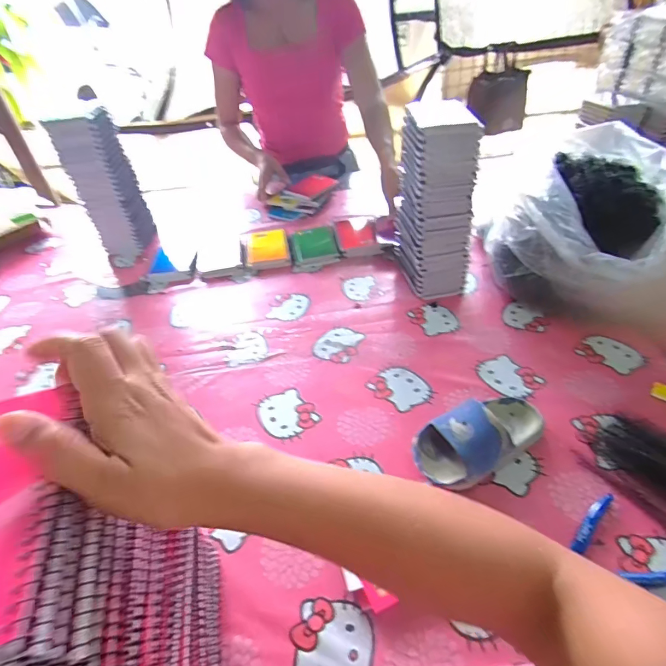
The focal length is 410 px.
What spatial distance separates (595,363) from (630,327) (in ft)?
0.273

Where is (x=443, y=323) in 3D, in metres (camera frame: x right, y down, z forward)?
(0.185, -0.015, 0.684)

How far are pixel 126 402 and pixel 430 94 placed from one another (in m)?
1.980

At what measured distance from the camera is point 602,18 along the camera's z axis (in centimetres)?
173.4

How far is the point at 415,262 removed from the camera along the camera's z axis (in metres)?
0.704

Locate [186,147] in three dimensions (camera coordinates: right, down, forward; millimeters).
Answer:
(-596, -756, 1658)

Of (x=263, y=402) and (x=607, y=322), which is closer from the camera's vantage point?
(x=263, y=402)

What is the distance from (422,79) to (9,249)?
5.149ft

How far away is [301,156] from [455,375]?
0.996 metres

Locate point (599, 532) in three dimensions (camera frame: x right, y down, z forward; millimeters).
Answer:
(271, 204, 415)

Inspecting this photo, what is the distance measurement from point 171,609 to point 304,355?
404 millimetres

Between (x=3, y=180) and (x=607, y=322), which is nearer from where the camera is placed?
(x=607, y=322)

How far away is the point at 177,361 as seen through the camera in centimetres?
64.9

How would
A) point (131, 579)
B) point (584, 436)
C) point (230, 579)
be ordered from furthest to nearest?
point (584, 436), point (230, 579), point (131, 579)

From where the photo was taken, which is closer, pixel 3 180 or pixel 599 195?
pixel 599 195

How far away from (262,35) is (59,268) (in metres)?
0.800

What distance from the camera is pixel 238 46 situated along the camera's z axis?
111.3 cm

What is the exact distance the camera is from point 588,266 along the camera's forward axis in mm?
584

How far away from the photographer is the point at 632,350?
0.601 m

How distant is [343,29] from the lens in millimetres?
1074

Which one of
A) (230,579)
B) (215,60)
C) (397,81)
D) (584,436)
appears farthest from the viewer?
(397,81)

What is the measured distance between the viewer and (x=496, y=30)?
5.228 ft

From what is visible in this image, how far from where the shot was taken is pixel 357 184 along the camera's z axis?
1358 millimetres
